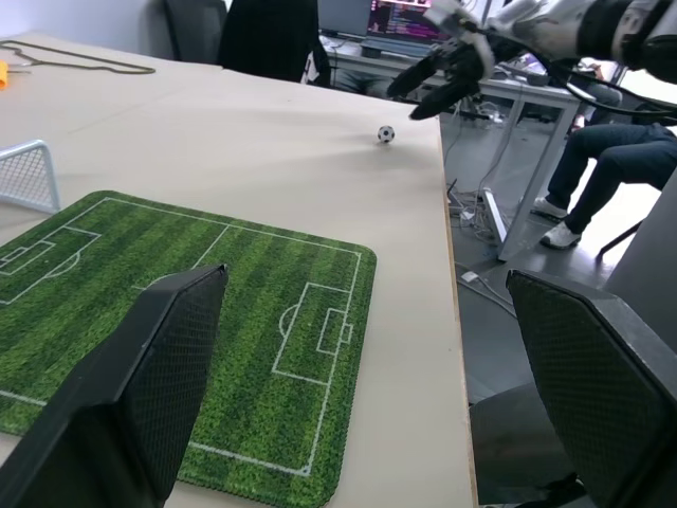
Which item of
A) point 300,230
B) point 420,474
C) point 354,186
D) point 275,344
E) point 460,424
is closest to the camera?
point 420,474

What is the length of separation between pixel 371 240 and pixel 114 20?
1069 mm

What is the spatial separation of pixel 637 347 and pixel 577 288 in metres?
0.02

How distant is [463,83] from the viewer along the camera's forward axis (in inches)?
19.46

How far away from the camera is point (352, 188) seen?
1.352 ft

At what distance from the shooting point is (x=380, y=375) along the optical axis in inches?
8.59

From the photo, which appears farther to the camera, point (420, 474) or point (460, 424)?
point (460, 424)

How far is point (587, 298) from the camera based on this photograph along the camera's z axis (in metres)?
0.07

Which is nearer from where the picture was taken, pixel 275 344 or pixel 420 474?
pixel 420 474

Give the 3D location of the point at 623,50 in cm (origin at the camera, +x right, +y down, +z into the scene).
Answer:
(26.3, -19.0, 37.3)

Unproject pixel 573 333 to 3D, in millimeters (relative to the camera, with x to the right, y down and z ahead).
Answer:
(42, 13, 72)

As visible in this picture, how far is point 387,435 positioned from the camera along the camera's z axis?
7.43 inches

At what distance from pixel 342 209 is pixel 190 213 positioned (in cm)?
12.8

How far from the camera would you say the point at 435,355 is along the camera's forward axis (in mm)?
237

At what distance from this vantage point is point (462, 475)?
177 mm

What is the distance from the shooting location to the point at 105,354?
61 mm

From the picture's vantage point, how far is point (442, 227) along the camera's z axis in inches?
14.69

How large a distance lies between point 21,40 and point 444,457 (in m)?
0.98

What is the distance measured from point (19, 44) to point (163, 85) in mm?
321

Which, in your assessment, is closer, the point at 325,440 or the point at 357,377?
the point at 325,440

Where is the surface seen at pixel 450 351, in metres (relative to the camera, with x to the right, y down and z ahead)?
(0.066, 0.055, 0.241)

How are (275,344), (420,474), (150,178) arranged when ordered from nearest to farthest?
(420,474), (275,344), (150,178)

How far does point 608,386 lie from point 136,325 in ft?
0.24
